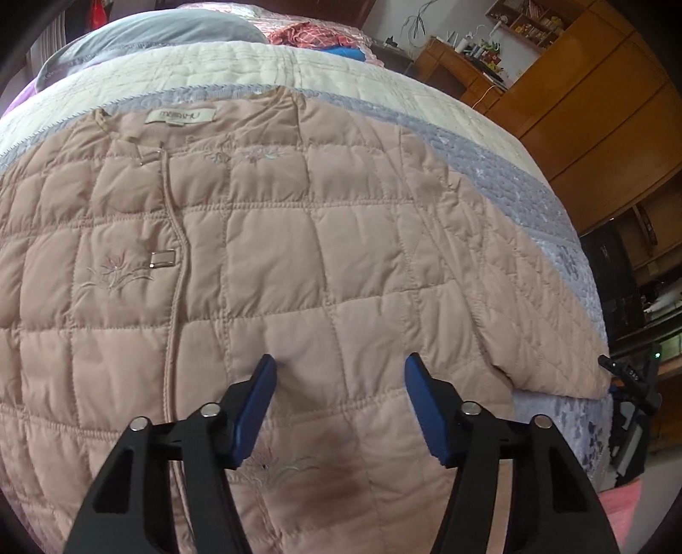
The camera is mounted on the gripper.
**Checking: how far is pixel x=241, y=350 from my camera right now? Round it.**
5 inches

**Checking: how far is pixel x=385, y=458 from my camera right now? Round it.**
5 inches

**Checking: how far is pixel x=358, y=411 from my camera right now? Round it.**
5 inches

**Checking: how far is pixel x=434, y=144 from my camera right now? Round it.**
10 inches

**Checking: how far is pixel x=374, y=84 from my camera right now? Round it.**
11 inches

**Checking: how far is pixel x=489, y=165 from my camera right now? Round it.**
12 inches

